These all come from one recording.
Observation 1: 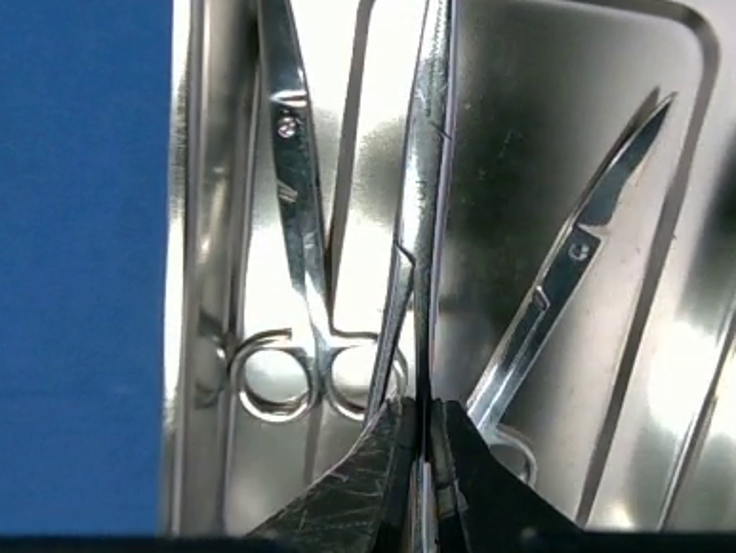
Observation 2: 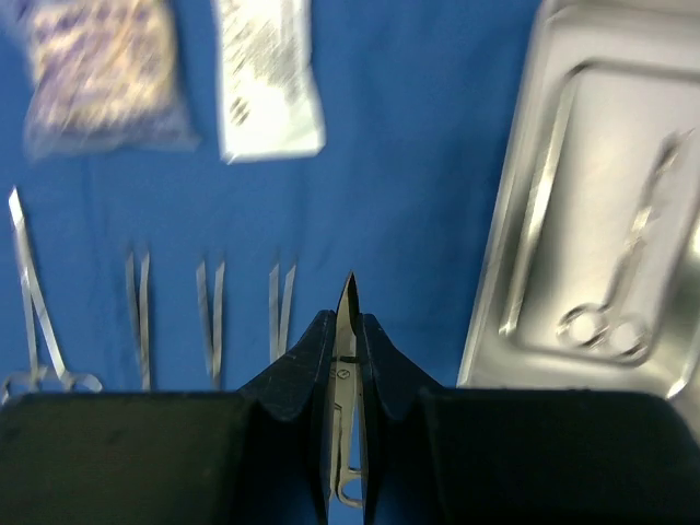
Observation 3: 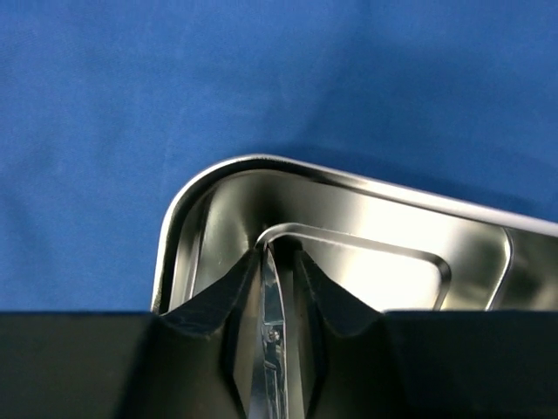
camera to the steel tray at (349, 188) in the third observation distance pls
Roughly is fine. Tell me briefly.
Roughly 138 mm from the viewpoint.

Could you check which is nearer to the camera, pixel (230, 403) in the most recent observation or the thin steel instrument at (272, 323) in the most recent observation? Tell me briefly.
Pixel (230, 403) in the most recent observation is closest.

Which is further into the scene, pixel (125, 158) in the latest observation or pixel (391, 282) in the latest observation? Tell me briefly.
Pixel (391, 282) in the latest observation is further away.

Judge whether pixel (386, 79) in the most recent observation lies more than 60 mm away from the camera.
Yes

